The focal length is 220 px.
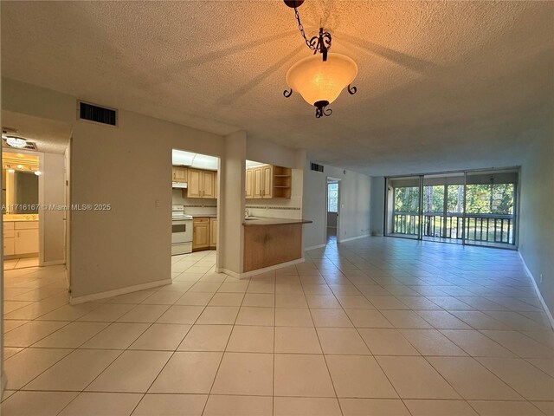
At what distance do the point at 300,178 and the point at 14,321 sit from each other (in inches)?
179

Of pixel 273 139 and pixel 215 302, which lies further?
pixel 273 139

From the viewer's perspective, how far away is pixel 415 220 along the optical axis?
8.33m

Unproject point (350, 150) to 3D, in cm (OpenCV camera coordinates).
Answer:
(163, -128, 487)

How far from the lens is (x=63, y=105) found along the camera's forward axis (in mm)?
2512

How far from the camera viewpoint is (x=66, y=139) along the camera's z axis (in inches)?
128

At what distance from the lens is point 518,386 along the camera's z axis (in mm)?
1563

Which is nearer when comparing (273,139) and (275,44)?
(275,44)

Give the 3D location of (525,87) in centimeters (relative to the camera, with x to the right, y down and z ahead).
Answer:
(249, -120, 219)

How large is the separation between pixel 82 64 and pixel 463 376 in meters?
4.06

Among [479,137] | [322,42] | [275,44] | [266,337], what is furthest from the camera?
[479,137]

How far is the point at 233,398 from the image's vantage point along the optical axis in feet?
4.75

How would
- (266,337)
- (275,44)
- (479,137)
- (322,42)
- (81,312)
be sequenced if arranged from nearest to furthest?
(322,42) → (275,44) → (266,337) → (81,312) → (479,137)

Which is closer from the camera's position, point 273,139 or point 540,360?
point 540,360

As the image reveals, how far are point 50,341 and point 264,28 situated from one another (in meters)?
3.19

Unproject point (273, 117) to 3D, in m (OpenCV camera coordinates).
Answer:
(-0.04, -1.28, 3.08)

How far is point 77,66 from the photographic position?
1979 mm

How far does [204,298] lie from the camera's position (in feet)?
9.58

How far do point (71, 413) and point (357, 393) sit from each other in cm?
181

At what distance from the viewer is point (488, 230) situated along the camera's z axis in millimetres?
7078

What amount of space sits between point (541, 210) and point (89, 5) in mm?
5699

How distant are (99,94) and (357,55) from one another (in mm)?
2786

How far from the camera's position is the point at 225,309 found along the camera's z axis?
262 centimetres
